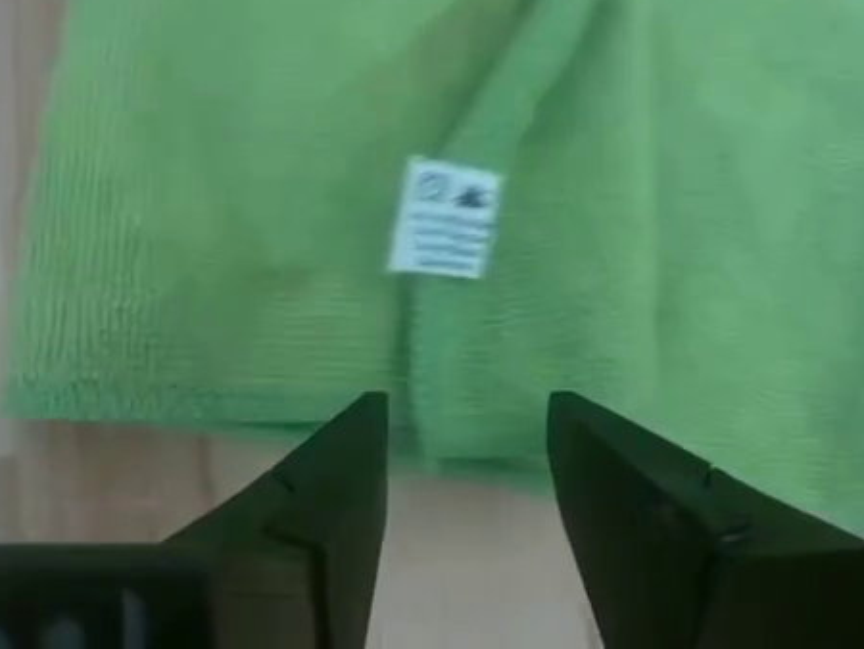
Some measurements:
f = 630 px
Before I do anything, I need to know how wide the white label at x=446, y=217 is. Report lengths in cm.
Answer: 2.1 cm
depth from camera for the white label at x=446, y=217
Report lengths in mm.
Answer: 130 mm
